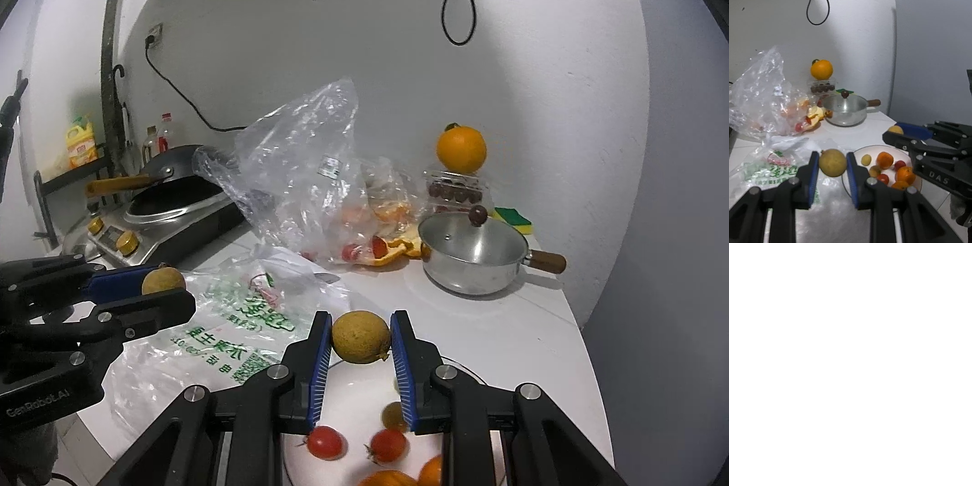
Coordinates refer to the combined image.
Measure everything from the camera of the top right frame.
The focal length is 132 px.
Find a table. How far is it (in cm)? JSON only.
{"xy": [854, 139], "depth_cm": 38.5}
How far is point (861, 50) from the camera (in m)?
0.654
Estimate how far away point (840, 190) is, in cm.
24.1
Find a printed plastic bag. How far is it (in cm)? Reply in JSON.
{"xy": [772, 169], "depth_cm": 28.5}
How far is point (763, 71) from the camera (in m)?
0.303
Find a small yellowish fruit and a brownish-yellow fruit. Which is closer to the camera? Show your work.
Small yellowish fruit: at (866, 159), depth ≈ 28.1 cm
Brownish-yellow fruit: at (832, 163), depth ≈ 10.5 cm
Depths: 10.5 < 28.1
Answer: brownish-yellow fruit
